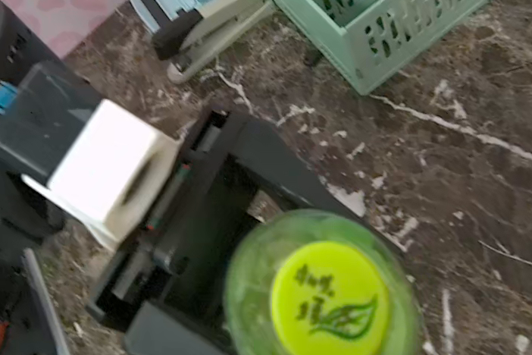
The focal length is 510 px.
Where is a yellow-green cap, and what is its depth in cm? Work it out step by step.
Location: (328, 290)
Edge pixels: (270, 307), (389, 307)
Size in the image = 389 − 270 = 119 px
Real size ≈ 2.9 cm
Distance = focal length × real size / size in the image = 510 × 2.9 / 119 = 12.4 cm
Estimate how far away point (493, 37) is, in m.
0.483
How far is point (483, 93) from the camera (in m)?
0.459
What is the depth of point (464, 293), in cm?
38.4
